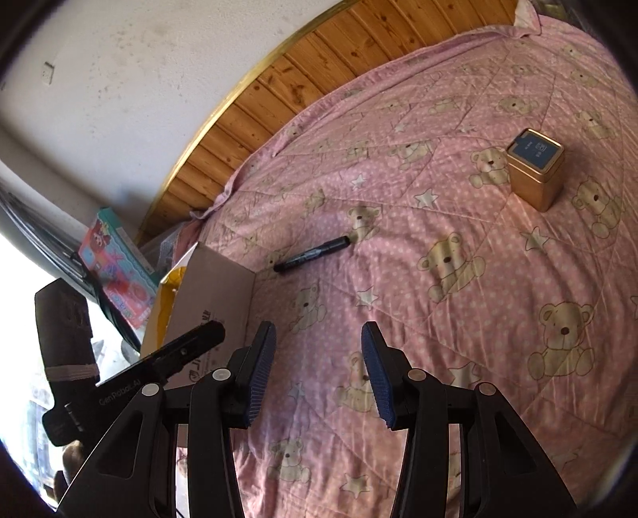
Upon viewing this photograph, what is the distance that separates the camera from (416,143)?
290mm

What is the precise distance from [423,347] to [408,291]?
2.20 inches

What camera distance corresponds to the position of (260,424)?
254mm

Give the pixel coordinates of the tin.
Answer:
[536,169]

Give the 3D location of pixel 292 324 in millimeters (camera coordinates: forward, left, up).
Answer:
(303, 30, -76)

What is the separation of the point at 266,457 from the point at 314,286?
0.23m

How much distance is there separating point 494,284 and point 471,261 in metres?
0.03

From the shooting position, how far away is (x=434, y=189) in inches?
9.45

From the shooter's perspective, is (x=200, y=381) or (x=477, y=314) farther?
(x=477, y=314)

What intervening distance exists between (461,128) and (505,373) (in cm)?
28.9

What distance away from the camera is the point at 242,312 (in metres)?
0.37

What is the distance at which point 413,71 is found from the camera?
1.234 feet

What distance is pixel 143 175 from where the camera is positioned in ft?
2.31

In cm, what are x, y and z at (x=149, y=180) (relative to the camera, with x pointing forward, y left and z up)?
(73.1, 62.4, 31.4)

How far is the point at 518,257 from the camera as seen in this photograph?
0.15m

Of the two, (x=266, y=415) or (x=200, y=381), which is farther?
(x=266, y=415)

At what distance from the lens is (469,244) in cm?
19.0

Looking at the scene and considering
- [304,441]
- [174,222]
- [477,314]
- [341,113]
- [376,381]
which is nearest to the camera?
[376,381]
